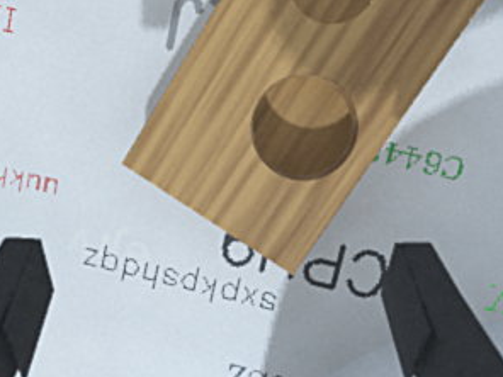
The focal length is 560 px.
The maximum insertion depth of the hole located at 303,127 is 2.0 cm.
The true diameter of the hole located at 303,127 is 3.5 cm.
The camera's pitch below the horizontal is 82 degrees.
